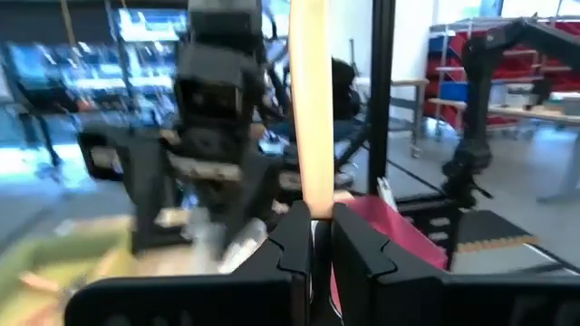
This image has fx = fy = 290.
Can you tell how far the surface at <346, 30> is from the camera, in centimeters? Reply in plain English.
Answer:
Relative to the camera, the surface at <346, 30> sits at a depth of 400.6 centimeters.
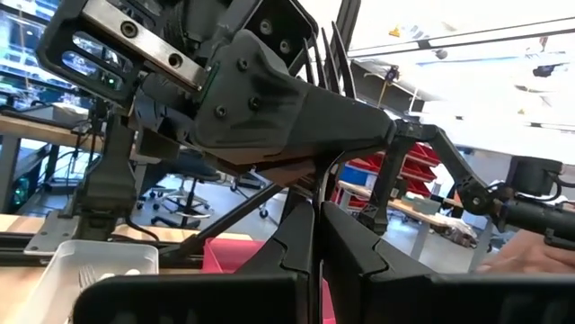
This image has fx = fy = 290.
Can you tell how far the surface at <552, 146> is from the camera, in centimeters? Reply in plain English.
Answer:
Relative to the camera, the surface at <552, 146> sits at a depth of 403.0 centimeters.
